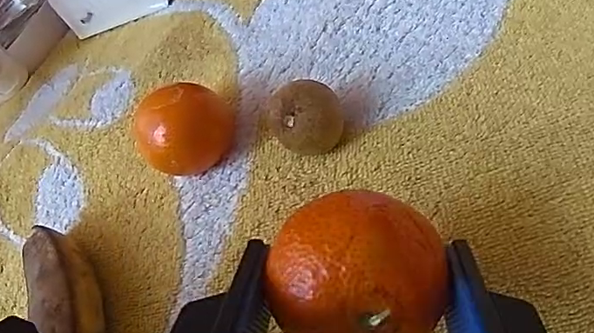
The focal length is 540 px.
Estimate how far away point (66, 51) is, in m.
0.363
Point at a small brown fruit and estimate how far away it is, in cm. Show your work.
Pixel: (303, 111)
Edges: (267, 116), (342, 116)
Size in pixels = 342 - 267 = 75 px
Actual size ~ 2.6 cm
Distance from the camera = focal length * actual size / size in pixels = 540 * 2.6 / 75 = 18.7 cm
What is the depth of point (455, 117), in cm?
17.6
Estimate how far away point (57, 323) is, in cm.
15.7
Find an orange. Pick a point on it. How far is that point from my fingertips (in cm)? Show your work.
Where the fingertips would meet: at (356, 269), depth ~ 12.9 cm
Orange: at (356, 264), depth ~ 9.9 cm
Ahead = object depth - fingertip depth = 9.9 - 12.9 = -3.0 cm
Right of the fingertips ~ 0.0 cm
Down from the fingertips ~ -0.9 cm
Distance = sqrt(ahead**2 + right**2 + down**2) = sqrt((-3.0)**2 + 0.0**2 + (-0.9)**2) = 3.1 cm
